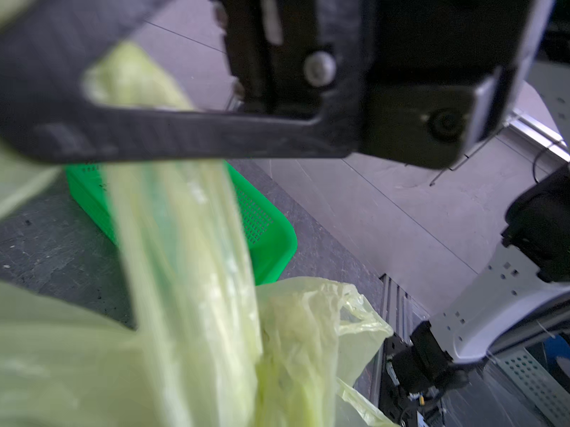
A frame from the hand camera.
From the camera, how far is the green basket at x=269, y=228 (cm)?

The camera is 48.6 centimetres from the green basket at x=269, y=228.

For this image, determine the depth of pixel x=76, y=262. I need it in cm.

Depth: 29.8 centimetres.

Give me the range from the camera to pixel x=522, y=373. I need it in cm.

I'd estimate 73.2 centimetres.

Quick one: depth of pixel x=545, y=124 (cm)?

The camera is 56.0 centimetres from pixel x=545, y=124.

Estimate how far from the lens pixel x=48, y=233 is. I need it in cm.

30.0 centimetres.

